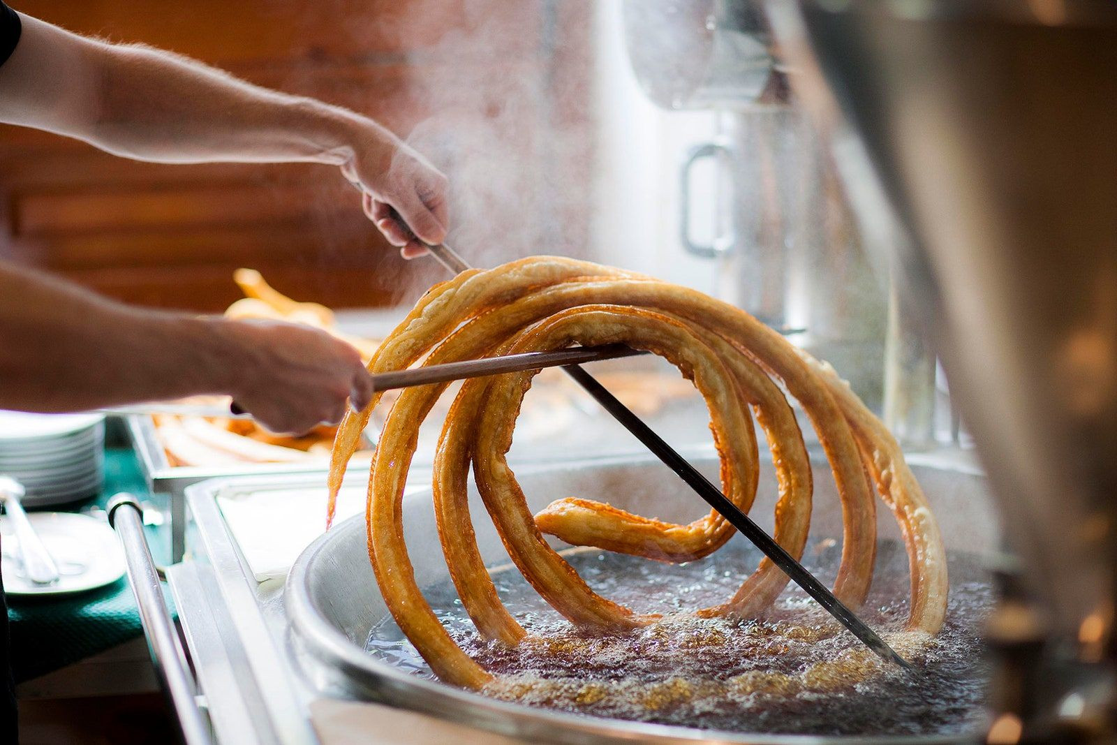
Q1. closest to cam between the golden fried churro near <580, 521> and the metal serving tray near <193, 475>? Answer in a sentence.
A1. The golden fried churro sits closer.

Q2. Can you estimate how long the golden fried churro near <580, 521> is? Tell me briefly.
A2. 1.6 ft end to end.

